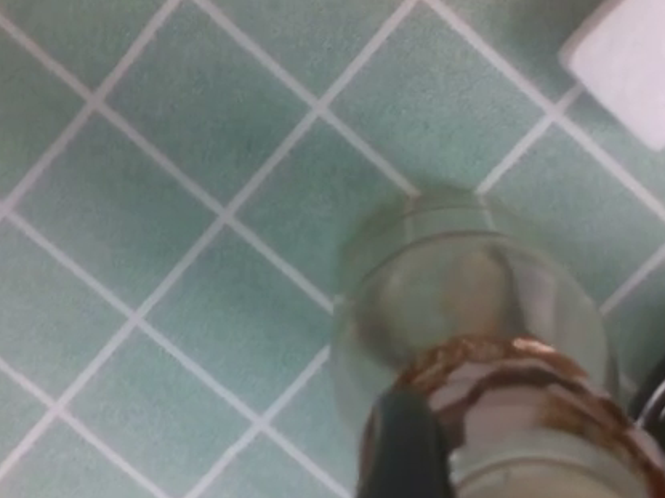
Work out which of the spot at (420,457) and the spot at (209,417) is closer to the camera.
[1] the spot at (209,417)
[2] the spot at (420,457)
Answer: 2
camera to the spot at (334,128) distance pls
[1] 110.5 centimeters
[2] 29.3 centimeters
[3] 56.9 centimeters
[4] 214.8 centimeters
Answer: 2
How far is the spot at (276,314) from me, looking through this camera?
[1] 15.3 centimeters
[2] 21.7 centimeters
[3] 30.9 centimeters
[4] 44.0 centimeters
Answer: 3
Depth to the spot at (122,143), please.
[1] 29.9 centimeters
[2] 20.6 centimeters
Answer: 1
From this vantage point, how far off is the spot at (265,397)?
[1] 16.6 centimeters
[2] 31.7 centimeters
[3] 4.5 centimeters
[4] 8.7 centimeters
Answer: 2
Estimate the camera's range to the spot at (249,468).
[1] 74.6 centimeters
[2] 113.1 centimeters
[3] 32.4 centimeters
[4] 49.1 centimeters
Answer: 3
